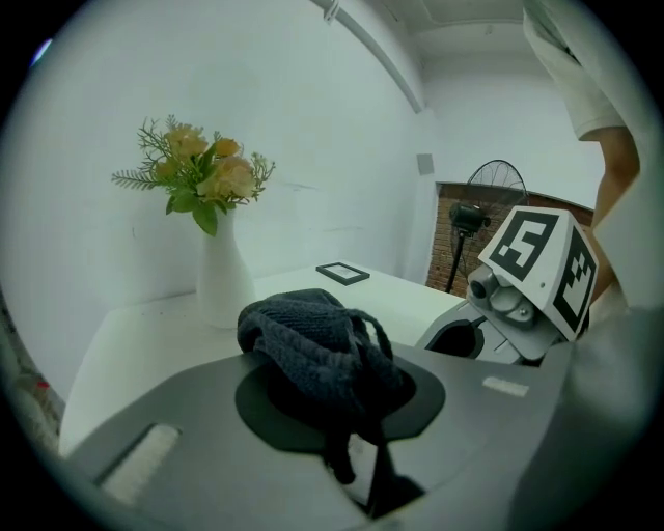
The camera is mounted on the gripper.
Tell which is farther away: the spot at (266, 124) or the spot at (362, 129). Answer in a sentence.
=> Measured from the camera, the farther of the spot at (266, 124) and the spot at (362, 129) is the spot at (362, 129).
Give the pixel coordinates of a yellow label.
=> No yellow label in view, so I can't say.
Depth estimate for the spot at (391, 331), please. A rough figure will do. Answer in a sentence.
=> The spot at (391, 331) is at a depth of 26 centimeters.
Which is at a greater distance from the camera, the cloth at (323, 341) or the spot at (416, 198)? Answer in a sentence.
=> Ranking the cloth at (323, 341) and the spot at (416, 198) by depth, the farther comes out as the spot at (416, 198).
